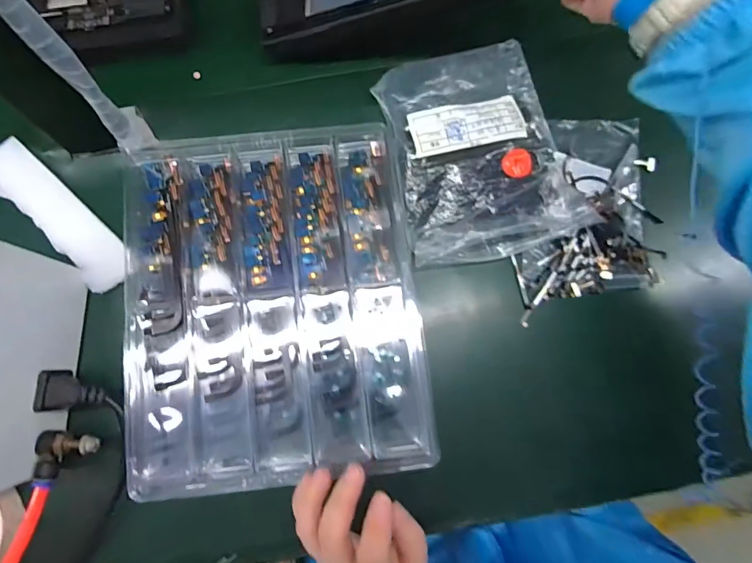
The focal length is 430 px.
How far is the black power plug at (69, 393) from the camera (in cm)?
30.6
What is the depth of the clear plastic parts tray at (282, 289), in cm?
33.3
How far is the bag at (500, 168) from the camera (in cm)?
35.5
